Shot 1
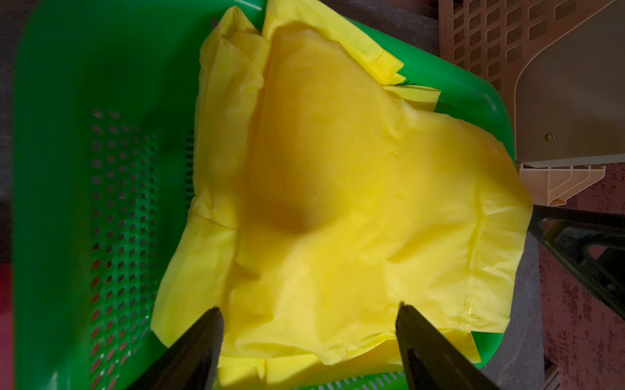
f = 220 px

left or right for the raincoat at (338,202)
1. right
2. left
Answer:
1. right
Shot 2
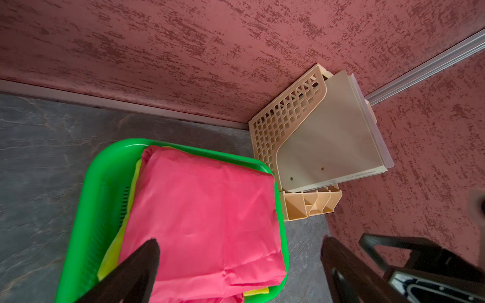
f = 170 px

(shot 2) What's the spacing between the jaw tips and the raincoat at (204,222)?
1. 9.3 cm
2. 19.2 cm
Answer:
2. 19.2 cm
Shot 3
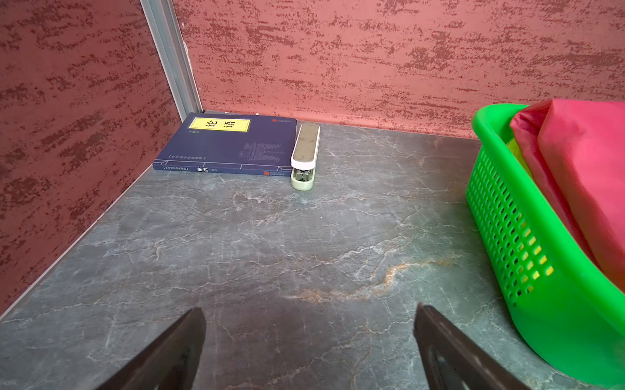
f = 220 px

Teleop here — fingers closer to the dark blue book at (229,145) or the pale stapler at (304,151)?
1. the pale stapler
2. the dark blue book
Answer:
1. the pale stapler
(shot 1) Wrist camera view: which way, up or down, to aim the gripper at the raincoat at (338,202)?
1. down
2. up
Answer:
2. up
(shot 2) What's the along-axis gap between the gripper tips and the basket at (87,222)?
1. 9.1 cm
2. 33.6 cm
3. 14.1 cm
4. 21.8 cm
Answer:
1. 9.1 cm
